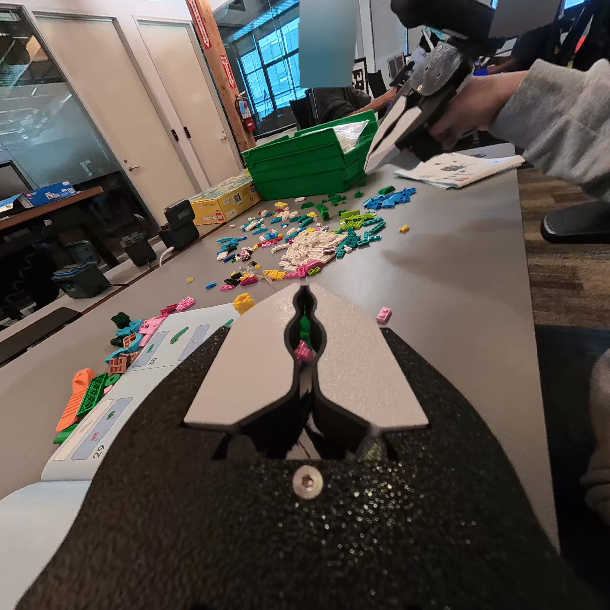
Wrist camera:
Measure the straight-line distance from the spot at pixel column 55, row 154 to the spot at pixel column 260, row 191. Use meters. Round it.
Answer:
About 3.74 m.
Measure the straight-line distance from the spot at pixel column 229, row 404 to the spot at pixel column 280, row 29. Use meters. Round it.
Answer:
About 6.93 m.
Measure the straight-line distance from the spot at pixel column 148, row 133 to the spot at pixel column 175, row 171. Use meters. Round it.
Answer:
About 0.55 m.
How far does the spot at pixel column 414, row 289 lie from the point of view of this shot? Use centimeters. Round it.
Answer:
Close to 26 cm.
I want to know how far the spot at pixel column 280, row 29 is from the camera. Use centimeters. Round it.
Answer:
That's 472 cm.
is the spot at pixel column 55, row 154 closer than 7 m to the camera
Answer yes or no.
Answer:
yes
